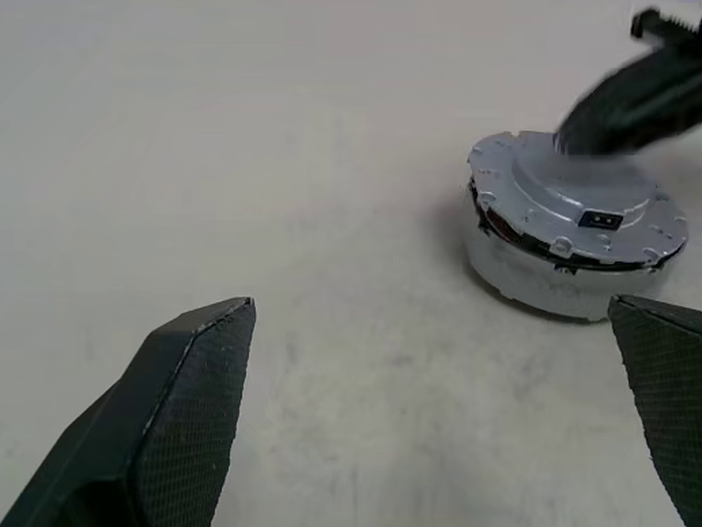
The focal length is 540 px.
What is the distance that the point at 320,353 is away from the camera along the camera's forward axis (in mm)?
193

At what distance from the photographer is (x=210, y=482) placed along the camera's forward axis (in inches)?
3.05

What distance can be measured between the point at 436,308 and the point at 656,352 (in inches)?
4.97

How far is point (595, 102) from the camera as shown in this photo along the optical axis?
0.607 feet

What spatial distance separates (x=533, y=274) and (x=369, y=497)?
0.324ft

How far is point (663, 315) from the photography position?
85 mm

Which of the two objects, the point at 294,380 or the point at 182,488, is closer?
the point at 182,488

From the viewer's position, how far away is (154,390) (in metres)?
0.066

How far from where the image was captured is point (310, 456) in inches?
6.37

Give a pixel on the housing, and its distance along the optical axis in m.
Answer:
(574,264), 0.186 m

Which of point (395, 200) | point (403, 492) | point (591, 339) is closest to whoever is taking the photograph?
point (403, 492)

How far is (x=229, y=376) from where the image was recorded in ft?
0.288

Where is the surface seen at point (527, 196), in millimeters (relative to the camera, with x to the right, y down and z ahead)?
(68, -26, 204)

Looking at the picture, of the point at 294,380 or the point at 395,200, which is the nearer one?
the point at 294,380

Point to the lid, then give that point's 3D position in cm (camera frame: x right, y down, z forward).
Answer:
(577, 200), at (8.2, -2.3, 19.0)

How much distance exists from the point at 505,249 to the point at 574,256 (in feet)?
0.083

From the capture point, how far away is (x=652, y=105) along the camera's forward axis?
0.572ft

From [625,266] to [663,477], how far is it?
0.113 meters

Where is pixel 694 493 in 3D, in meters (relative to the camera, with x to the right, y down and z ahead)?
(0.050, 0.033, 0.074)
